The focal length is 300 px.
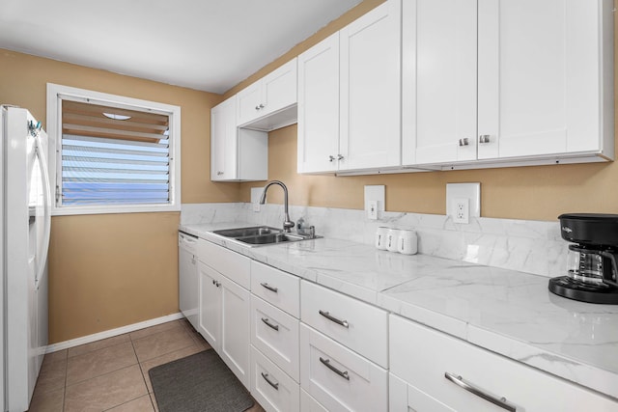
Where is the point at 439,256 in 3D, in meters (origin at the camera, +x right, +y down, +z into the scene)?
(0.65, 0.25, 1.51)

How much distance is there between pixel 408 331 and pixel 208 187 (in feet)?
9.16

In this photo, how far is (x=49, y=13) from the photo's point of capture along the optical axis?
1891 mm

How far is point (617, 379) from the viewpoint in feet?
1.81

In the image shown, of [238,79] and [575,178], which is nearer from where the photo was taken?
[575,178]

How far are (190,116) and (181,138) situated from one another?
0.27 meters

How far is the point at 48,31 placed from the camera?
2.08 metres

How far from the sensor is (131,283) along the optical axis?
2.82 metres

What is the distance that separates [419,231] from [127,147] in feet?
8.80

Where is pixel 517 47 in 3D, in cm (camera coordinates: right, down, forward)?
(69, -52, 101)

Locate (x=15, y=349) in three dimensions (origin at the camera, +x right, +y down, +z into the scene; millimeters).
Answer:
(-1534, 753, 1596)

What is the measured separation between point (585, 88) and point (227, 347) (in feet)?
7.22

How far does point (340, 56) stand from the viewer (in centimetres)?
165

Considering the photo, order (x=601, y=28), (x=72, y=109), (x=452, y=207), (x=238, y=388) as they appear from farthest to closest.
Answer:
(x=72, y=109) → (x=238, y=388) → (x=452, y=207) → (x=601, y=28)

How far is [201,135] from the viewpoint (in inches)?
127

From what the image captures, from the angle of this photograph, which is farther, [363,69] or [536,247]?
[363,69]

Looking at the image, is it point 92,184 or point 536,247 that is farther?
point 92,184

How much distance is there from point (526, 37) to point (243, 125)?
7.01ft

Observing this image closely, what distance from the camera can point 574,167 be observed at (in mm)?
1114

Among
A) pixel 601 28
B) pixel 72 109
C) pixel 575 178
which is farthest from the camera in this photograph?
pixel 72 109

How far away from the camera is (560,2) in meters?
0.92

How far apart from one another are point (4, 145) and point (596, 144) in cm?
247

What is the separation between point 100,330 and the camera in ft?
8.75
